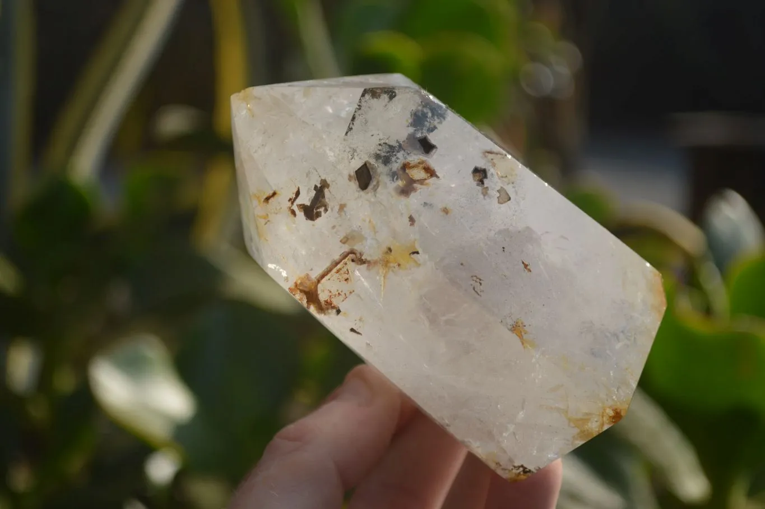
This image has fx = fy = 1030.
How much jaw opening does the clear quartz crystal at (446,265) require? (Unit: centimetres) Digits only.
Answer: 5
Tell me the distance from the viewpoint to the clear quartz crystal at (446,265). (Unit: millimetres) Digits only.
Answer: 195
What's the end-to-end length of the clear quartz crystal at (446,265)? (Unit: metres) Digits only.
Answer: 0.10
